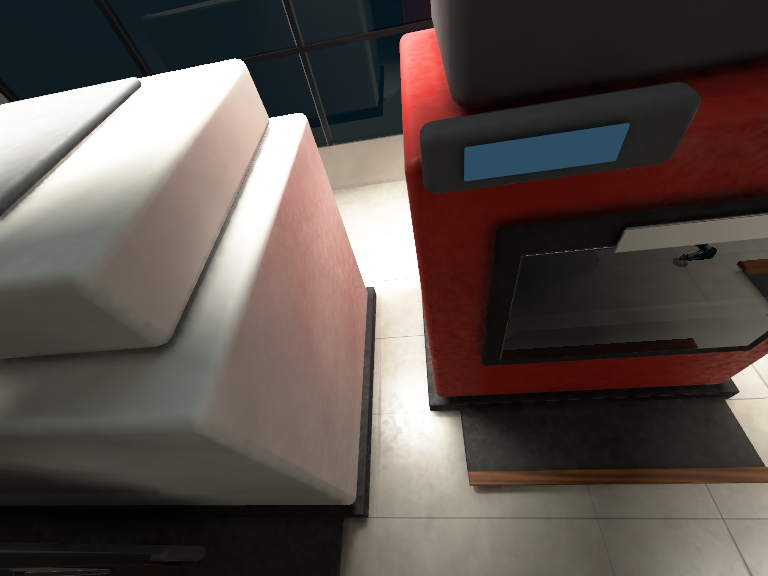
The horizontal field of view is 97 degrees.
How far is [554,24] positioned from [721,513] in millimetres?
2421

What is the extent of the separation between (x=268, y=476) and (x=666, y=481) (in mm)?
2024

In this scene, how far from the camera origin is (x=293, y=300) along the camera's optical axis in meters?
1.341

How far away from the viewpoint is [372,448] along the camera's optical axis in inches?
87.81

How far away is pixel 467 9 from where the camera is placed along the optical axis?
80.7 cm

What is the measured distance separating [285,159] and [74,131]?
68.2 cm

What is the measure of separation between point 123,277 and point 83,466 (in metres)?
0.838

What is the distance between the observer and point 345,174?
3.945 metres

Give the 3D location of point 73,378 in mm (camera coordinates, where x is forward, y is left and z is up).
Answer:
(905, 829, -242)

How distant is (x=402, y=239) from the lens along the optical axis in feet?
11.119

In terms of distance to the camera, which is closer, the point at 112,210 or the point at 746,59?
the point at 112,210

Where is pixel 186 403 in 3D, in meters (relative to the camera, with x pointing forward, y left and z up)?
(0.801, 0.467, -0.273)

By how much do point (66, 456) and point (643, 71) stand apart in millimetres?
1980

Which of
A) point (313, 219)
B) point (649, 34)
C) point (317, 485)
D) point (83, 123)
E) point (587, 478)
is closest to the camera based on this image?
point (649, 34)

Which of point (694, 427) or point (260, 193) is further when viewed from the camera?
point (694, 427)

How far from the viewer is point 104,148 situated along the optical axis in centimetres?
106.5

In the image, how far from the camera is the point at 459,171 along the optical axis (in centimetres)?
83.9

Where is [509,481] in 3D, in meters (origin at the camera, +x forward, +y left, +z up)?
(1.913, -0.708, -1.092)

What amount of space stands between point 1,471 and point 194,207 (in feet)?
4.109

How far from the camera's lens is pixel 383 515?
1.992 meters

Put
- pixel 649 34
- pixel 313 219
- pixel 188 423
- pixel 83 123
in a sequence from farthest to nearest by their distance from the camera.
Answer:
pixel 313 219 > pixel 83 123 > pixel 649 34 > pixel 188 423

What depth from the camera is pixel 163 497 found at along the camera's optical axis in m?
1.790

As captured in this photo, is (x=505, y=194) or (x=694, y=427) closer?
(x=505, y=194)
